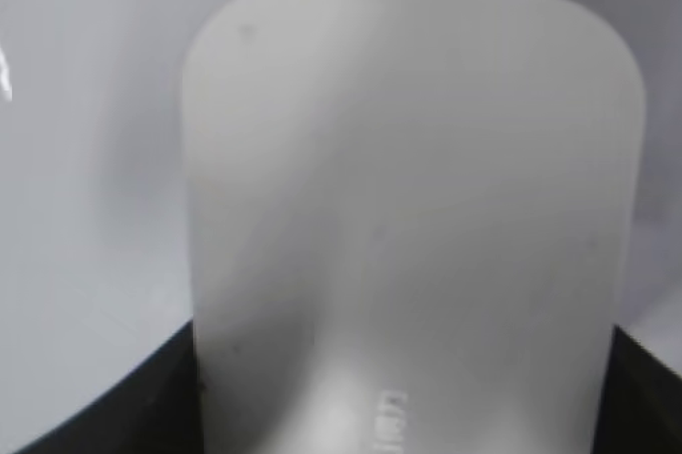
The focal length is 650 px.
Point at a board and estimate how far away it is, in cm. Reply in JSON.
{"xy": [76, 187], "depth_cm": 13.9}
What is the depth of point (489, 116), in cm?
9.3
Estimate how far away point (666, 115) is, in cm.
12.3
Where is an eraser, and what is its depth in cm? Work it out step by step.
Pixel: (409, 253)
Edges: (192, 272), (620, 272)
Size in the image = 620 - 192 = 428 px
Physical size ≈ 6.4 cm
Depth = focal length × physical size / size in the image = 650 × 6.4 / 428 = 9.7 cm
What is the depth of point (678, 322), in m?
0.14
